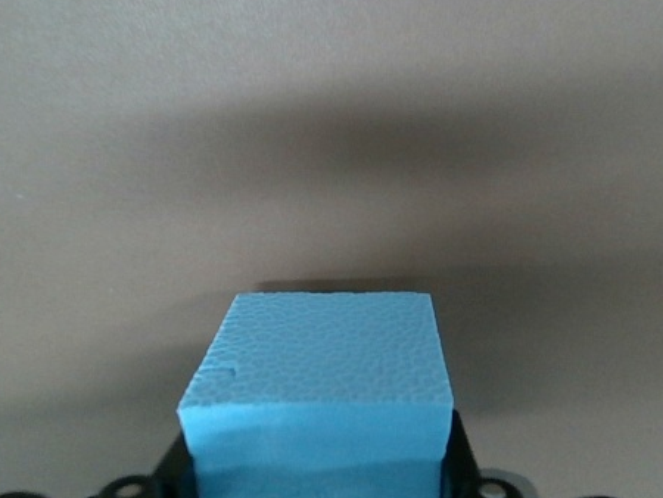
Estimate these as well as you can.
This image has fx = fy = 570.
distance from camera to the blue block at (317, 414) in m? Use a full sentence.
Along the camera's viewing axis, the blue block at (317, 414) is 0.125 m out.
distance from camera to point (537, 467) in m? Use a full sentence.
Along the camera's viewing axis, point (537, 467) is 0.217 m out.
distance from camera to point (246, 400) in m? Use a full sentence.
Along the camera's viewing axis, point (246, 400) is 0.125 m out.
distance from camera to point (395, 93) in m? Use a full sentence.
Along the camera's viewing axis, point (395, 93) is 0.165 m out.
